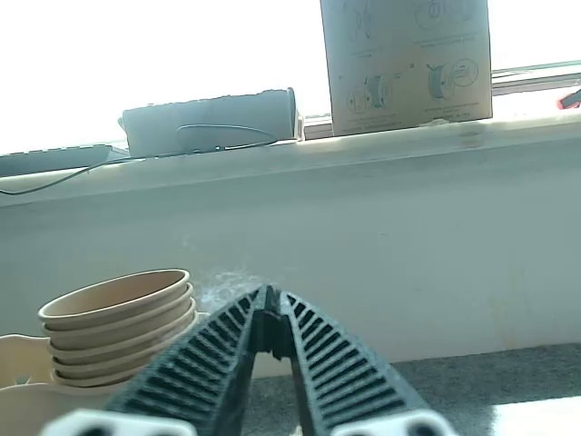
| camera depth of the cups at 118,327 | 7.3 inches |
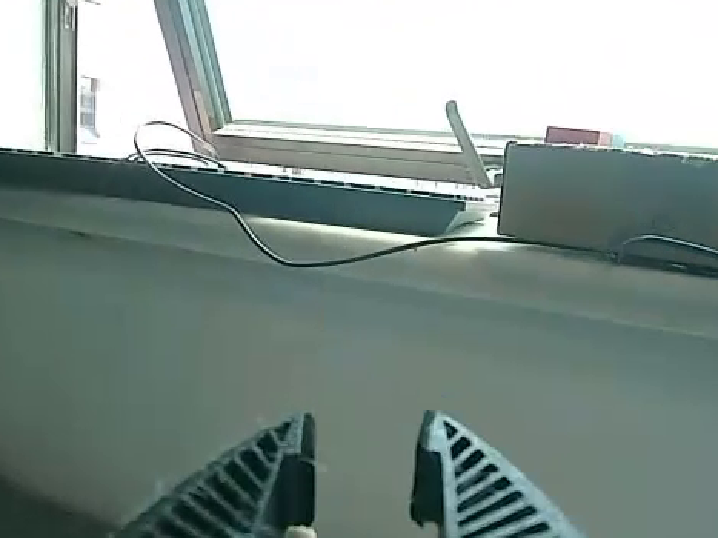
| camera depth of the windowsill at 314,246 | 16.8 inches |
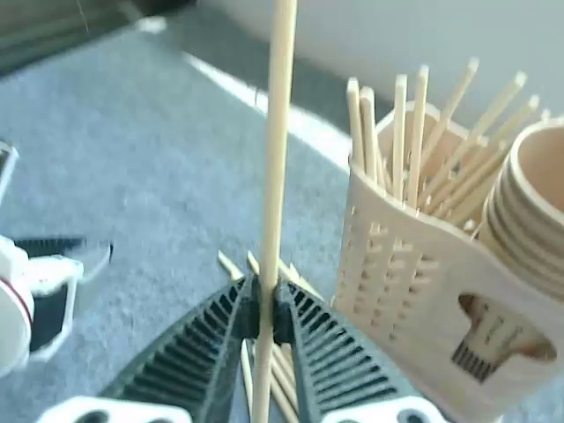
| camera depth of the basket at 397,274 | 9.3 inches |
